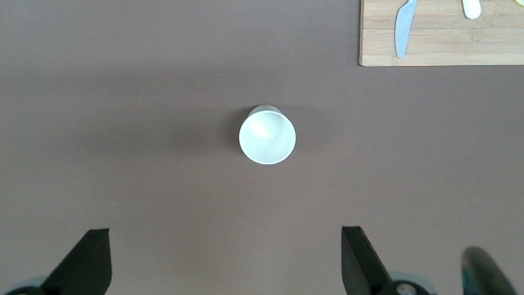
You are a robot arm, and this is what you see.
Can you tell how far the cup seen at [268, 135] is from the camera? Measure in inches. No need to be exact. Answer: approximately 22 inches
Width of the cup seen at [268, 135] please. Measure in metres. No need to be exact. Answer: approximately 0.08 metres
